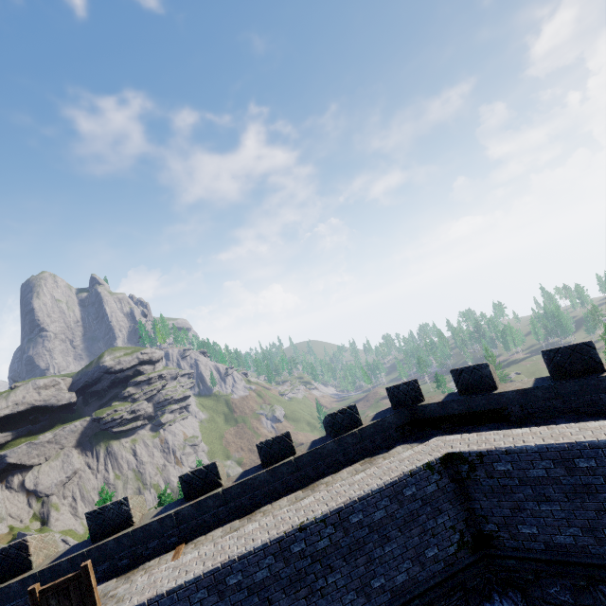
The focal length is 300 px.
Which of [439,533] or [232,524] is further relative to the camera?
[232,524]

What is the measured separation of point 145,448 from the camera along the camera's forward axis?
79625 mm

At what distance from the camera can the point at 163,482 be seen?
74.9 metres

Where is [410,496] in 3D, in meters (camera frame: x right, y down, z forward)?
(2.72, 4.90, 7.67)

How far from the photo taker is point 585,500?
6609 mm

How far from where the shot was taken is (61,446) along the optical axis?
71.3 meters

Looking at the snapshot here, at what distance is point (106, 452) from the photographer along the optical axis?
74.8m

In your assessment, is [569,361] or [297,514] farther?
[569,361]

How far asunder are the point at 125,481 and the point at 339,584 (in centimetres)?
8617

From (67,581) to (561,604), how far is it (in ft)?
37.7

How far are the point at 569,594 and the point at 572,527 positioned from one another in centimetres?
209

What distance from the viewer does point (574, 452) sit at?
21.8 ft

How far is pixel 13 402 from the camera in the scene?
69.6 m

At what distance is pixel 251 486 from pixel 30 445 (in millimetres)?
84888

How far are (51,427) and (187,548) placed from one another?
89412 mm

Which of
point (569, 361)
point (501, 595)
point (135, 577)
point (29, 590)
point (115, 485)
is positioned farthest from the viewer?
point (115, 485)

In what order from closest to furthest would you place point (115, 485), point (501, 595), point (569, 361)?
point (501, 595)
point (569, 361)
point (115, 485)

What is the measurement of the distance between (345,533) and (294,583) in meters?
1.52

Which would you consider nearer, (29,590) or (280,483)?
(29,590)

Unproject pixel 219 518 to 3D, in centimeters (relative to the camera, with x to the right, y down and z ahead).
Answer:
(-288, 740, 1041)

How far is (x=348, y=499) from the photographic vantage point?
7.44m

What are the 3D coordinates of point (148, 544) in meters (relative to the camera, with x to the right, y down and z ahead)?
(-5.04, 7.88, 9.87)

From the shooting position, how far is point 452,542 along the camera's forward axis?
7.65 m
